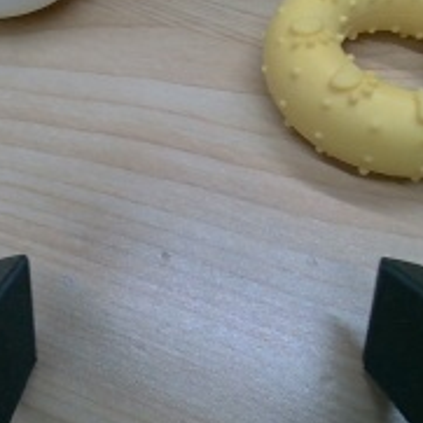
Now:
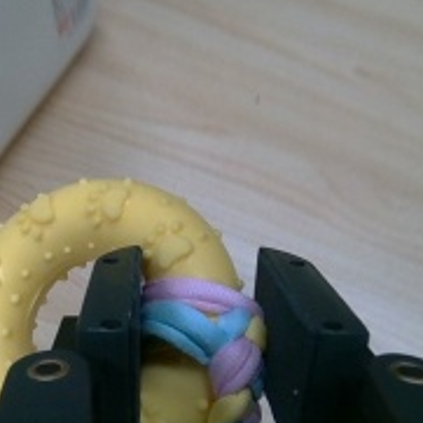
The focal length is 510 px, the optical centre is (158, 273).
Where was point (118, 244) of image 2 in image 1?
moved
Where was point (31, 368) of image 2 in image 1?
on the gripper
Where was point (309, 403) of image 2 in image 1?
on the gripper
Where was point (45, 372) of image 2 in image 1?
on the gripper
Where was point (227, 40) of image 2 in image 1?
out of view
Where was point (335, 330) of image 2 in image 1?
on the gripper
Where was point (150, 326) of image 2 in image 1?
moved
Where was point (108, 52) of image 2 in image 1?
out of view
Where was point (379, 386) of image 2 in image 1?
on the gripper
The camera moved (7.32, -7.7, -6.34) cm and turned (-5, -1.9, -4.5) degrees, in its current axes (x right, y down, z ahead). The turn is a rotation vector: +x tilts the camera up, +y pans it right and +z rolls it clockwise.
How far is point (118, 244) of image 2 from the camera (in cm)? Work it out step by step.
Match in image 1: it moved, so can't triangulate
Depth ≈ 10.6 cm
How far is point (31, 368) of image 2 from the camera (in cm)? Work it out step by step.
Match in image 1: it moves with the camera, so can't triangulate
Depth ≈ 7.2 cm
